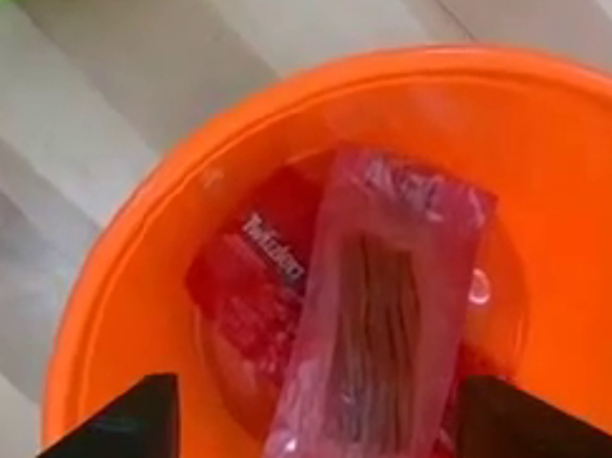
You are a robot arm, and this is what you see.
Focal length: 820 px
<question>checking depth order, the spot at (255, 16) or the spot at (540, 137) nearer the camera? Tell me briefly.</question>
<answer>Looks like the spot at (540, 137).</answer>
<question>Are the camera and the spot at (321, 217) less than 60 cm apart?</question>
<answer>yep</answer>
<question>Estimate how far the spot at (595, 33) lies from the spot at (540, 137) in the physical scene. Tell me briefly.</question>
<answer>Somewhere around 10.3 cm.</answer>
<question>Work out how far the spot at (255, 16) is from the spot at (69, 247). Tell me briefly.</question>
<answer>Somewhere around 9.4 cm.</answer>
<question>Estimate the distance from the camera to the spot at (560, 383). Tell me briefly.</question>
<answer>It's about 24.8 cm away.</answer>
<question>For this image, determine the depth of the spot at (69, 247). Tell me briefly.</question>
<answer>The camera is 26.2 cm from the spot at (69, 247).</answer>
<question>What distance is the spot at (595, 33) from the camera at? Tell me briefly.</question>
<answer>Its depth is about 26.3 cm.</answer>
